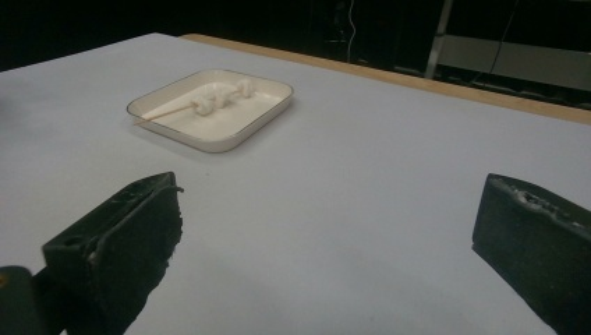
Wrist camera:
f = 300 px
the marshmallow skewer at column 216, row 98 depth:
38 centimetres.
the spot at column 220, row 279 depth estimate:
18 centimetres.
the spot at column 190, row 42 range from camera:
59 centimetres.
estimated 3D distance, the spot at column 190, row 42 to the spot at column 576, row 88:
163 centimetres.
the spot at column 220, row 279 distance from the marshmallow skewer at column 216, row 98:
25 centimetres.
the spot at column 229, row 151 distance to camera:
29 centimetres.
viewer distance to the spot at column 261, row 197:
24 centimetres.
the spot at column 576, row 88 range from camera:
133 centimetres.
